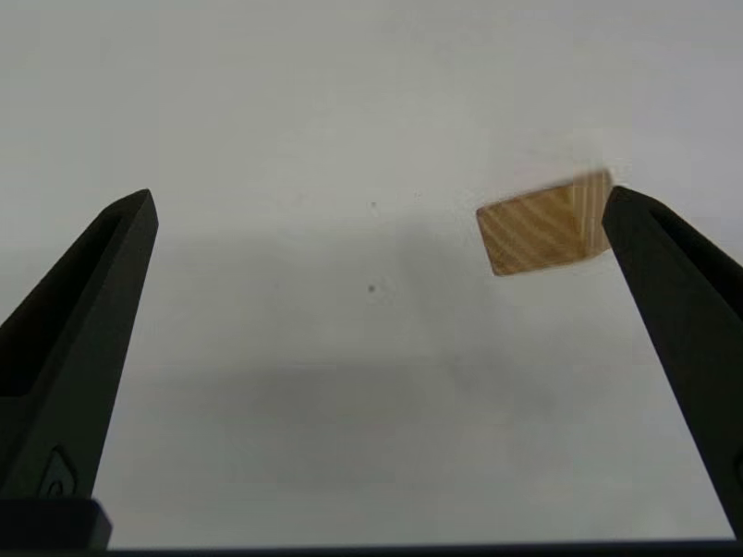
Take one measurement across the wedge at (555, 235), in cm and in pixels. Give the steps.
Real size ≈ 2.9 cm
Endpoints: (540, 188), (565, 266)
Size in the image = √((565 − 540)² + (266 − 188)²) = 82 px
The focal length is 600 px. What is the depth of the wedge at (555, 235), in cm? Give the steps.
Depth = focal length × real size / size in the image = 600 × 2.9 / 82 = 21.2 cm
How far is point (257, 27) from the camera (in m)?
0.210
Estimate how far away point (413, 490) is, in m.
0.210
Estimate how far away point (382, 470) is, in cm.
21.0
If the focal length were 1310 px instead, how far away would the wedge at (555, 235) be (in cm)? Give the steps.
Depth = focal length × real size / size in the image = 1310 × 2.9 / 82 = 46.3 cm
